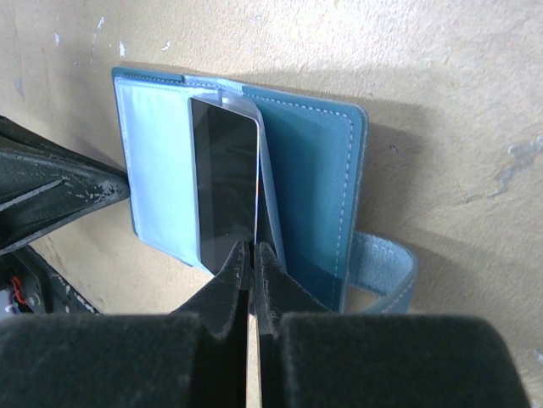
Input: Please tell me the depth of the surface at (206, 195) as seen from the camera. [millimetres]
Output: 169 millimeters.
Input: what's the real distance the black credit card located at (226, 178) to the card holder located at (314, 170)
[millimetres]
Output: 41 millimeters.
Input: How much distance separates the camera from the card holder located at (314, 170) in millimetres?
Output: 136 millimeters.
Input: Guess how far the surface at (335, 20) is from the lens. [millimetres]
Output: 124 millimeters.
